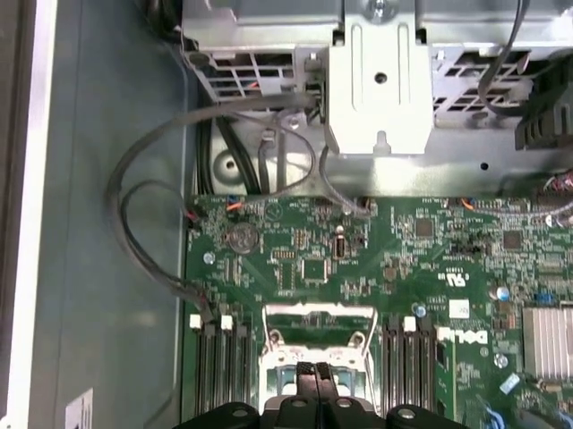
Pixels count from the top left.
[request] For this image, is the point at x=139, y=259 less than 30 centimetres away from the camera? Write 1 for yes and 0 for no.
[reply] 1
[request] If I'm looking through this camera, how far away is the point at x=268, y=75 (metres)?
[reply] 0.202 metres
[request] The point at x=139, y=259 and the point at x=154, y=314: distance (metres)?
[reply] 0.061 metres
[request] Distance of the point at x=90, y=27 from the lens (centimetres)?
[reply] 14.0 centimetres
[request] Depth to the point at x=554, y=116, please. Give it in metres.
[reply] 0.167 metres
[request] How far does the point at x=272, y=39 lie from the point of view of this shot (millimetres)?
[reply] 173 millimetres
